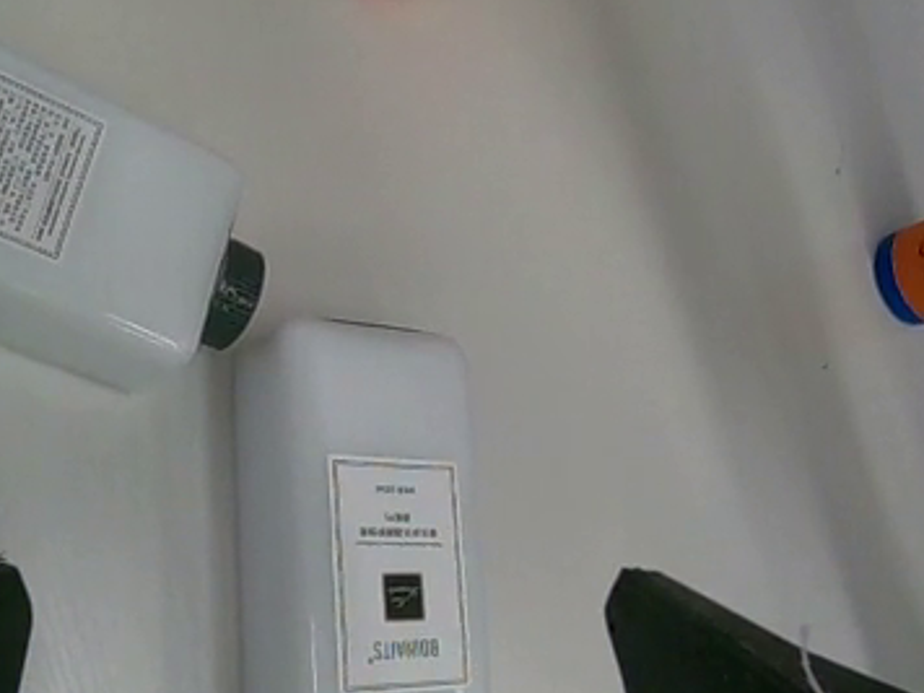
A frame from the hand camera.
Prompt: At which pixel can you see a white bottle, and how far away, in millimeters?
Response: (364, 561), 318 mm

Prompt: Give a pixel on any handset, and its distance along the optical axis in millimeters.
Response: Not found

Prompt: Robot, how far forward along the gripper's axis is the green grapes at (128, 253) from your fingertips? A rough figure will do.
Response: Not in frame

